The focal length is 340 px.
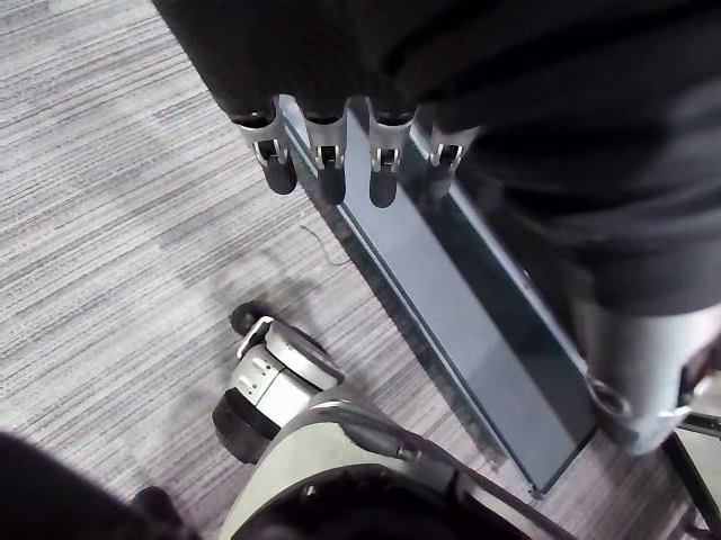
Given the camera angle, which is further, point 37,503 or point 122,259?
point 122,259

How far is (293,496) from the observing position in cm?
15.8

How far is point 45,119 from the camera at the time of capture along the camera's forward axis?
0.55 meters

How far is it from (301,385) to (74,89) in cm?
63.3

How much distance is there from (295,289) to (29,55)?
1.909 feet

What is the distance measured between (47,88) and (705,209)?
0.83 metres

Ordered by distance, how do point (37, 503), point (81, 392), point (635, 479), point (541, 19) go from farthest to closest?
point (635, 479) → point (81, 392) → point (37, 503) → point (541, 19)

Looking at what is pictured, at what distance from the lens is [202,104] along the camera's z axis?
624mm

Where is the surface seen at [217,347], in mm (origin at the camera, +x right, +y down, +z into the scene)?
(-255, 111, 573)

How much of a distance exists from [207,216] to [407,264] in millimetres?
357

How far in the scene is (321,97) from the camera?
0.09 meters

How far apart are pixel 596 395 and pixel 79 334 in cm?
66.2

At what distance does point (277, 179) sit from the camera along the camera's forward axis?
0.503 ft

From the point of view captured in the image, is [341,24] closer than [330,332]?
Yes

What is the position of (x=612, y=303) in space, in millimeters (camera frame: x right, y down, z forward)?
(56, 5, 80)

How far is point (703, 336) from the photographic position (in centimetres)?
8.0

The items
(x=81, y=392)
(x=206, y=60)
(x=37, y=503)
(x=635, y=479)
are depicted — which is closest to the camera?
(x=206, y=60)

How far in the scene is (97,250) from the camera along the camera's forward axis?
54.4cm

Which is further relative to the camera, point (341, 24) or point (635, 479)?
point (635, 479)

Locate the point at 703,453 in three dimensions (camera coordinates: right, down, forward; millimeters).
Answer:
(743, 389, 763)

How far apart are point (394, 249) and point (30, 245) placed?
55.3cm

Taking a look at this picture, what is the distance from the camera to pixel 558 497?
70.7 centimetres

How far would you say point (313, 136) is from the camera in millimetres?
143
